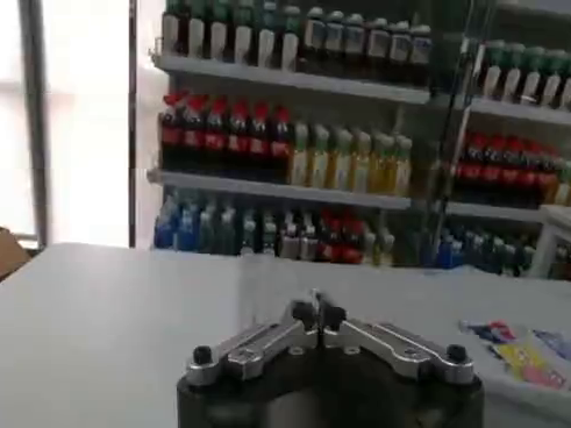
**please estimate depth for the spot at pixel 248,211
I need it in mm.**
1448 mm.

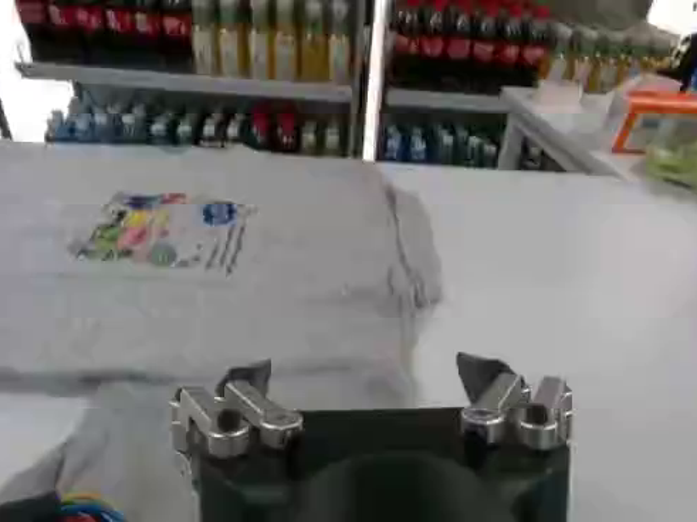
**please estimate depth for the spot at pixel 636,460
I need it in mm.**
277 mm.

